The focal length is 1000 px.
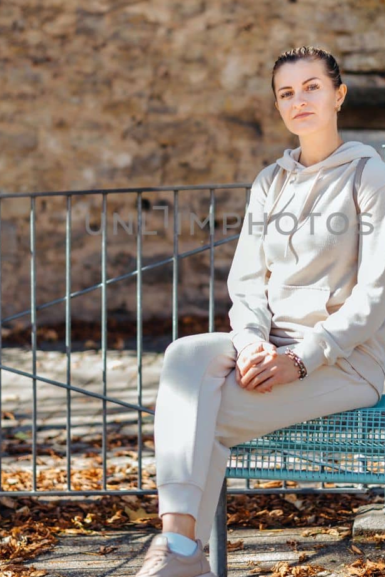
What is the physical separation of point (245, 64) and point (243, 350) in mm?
6409

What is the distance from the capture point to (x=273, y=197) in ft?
10.5

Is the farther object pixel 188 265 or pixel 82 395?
pixel 188 265

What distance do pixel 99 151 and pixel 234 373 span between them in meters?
6.35

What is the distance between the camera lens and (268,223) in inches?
124

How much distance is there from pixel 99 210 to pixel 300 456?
20.8 feet

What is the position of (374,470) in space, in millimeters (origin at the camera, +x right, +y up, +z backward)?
(539, -537, -2968)

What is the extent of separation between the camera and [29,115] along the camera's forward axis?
891 cm

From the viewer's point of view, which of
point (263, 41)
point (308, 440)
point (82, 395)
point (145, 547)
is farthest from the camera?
point (263, 41)

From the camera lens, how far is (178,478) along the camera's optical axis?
107 inches

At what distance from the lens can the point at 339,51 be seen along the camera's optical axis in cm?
886

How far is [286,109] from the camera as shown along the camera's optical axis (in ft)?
10.2

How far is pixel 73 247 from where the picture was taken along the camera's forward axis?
902 centimetres

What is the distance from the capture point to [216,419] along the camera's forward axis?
9.19 feet

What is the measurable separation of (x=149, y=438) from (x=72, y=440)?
1.29 ft

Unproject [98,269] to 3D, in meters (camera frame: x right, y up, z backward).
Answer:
(-0.86, 0.18, -9.15)

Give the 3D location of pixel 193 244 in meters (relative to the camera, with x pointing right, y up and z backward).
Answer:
(0.01, 0.40, -8.96)

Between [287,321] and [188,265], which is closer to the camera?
[287,321]

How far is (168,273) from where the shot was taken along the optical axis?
9.00 meters

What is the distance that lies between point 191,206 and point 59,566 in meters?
5.83

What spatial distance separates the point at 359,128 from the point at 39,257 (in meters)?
3.14

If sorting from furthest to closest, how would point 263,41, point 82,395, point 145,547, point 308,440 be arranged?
point 263,41
point 82,395
point 145,547
point 308,440

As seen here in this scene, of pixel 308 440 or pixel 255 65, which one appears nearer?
pixel 308 440
